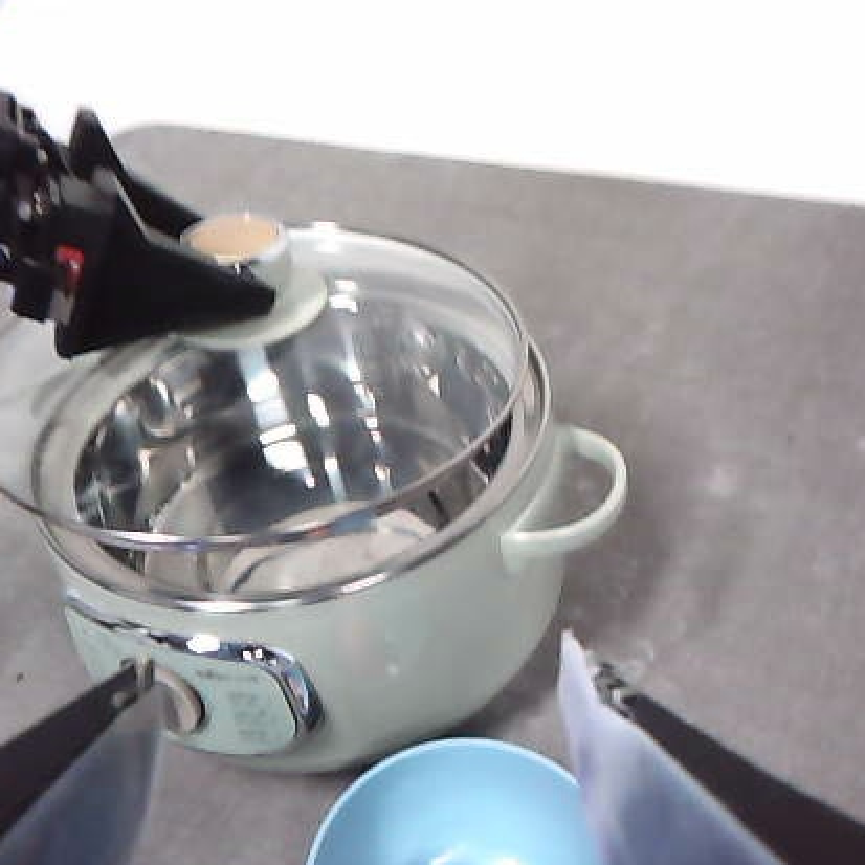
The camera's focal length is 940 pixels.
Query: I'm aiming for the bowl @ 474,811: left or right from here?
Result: Right
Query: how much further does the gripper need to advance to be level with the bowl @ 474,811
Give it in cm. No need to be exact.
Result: 21 centimeters
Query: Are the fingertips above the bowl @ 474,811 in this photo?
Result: Yes
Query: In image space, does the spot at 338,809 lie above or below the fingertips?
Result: Below
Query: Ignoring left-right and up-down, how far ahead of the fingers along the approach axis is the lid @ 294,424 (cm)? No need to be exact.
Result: 37 centimeters
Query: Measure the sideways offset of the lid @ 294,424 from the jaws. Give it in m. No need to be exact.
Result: 0.04 meters to the left
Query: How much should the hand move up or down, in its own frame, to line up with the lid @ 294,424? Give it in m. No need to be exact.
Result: 0.07 meters down
